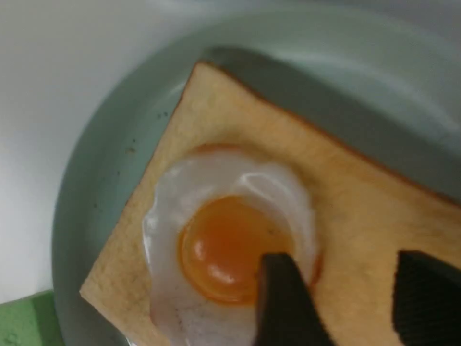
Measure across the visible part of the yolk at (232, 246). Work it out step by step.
True size ~ 3.6 cm
Edge pixels: (198, 291), (260, 211)
Apparent size = sqrt((260 - 198)**2 + (291 - 211)**2) = 101 px
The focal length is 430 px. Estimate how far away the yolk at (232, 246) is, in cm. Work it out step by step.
Distance from the camera = focal length * true size / apparent size = 430 * 3.6 / 101 = 15.3 cm
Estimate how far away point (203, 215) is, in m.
0.151
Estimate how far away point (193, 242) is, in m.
0.152
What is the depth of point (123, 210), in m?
0.180
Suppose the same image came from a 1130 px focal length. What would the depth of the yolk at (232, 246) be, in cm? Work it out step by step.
Distance from the camera = focal length * true size / apparent size = 1130 * 3.6 / 101 = 40.3 cm
